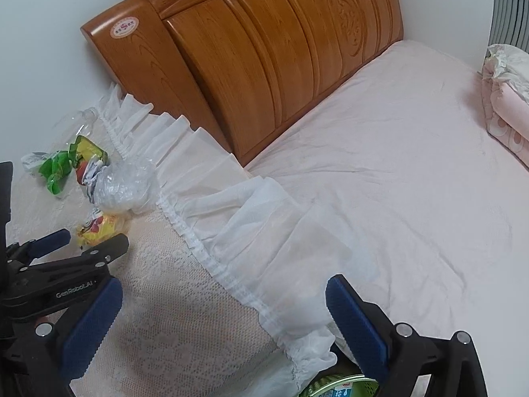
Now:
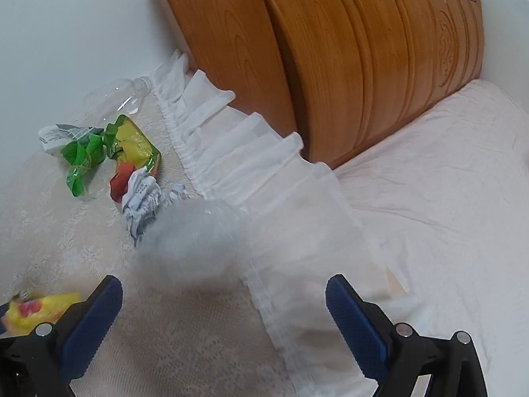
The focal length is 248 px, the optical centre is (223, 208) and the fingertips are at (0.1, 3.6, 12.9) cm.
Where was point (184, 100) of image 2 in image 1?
[119, 117]
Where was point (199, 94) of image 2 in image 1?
[130, 111]
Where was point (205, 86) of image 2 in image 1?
[133, 104]
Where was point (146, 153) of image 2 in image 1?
[98, 155]
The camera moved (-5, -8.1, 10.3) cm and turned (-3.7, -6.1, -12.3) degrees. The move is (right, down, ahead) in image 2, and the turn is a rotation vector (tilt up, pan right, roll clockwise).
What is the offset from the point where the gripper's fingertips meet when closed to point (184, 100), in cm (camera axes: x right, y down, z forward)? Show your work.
Same point in image 1: (119, 117)
Lens distortion: too large to triangulate
Depth by eye: about 29.3 cm
Right of the camera: about -5.0 cm
Down from the camera: about -13.8 cm
Offset = (right, down, depth) - fingertips = (-5.0, -13.8, 29.3) - (0.1, 3.6, 12.9) = (-5.1, -17.4, 16.4) cm
Between the fingers? no
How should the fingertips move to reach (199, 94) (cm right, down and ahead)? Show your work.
Same point in image 1: (130, 111)
Lens distortion: too large to triangulate
Depth by eye: about 29.5 cm
Right of the camera: about -3.0 cm
Down from the camera: about -14.6 cm
Offset = (right, down, depth) - fingertips = (-3.0, -14.6, 29.5) - (0.1, 3.6, 12.9) = (-3.1, -18.2, 16.6) cm
Between the fingers? no
